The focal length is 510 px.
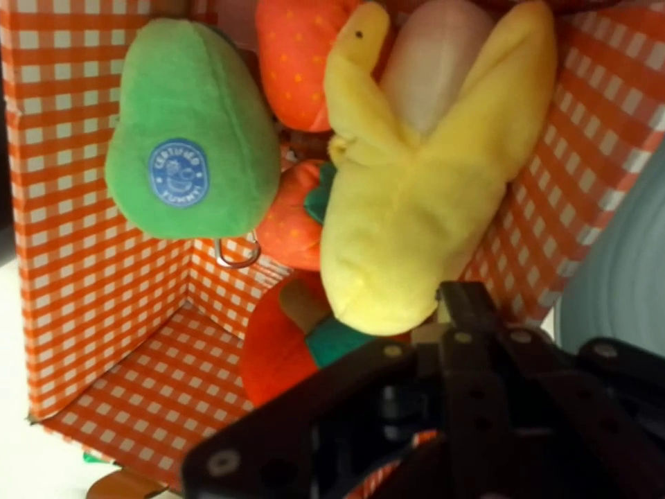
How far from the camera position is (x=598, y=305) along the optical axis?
238mm

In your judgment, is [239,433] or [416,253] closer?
[239,433]

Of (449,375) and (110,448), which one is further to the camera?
(110,448)

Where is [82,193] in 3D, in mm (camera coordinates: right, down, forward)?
(-108, -24, 228)

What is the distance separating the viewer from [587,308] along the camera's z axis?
9.45 inches

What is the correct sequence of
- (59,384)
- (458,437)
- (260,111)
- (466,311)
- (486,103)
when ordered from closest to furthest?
(458,437)
(466,311)
(486,103)
(260,111)
(59,384)

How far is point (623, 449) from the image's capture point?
78 millimetres

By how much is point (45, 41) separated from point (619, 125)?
187 millimetres

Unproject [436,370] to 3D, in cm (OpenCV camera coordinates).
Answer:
(2.5, 2.9, 12.0)

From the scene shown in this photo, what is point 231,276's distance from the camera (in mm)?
318

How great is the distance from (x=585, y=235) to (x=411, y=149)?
65mm

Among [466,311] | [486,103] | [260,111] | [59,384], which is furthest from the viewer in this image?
[59,384]

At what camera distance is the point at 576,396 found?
0.308 ft

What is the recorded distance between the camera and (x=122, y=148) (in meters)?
0.197

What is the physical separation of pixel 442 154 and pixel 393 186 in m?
0.020

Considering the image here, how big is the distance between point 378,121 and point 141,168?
90 millimetres

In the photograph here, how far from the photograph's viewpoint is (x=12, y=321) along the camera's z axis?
1.371 ft

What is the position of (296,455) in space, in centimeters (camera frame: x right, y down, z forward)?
(-0.6, 3.6, 9.0)

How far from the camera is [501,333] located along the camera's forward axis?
0.421 ft

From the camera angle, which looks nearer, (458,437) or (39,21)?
(458,437)

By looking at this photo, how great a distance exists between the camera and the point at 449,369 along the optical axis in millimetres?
107

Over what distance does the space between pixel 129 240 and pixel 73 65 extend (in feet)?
0.314

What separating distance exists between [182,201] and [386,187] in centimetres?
7.7
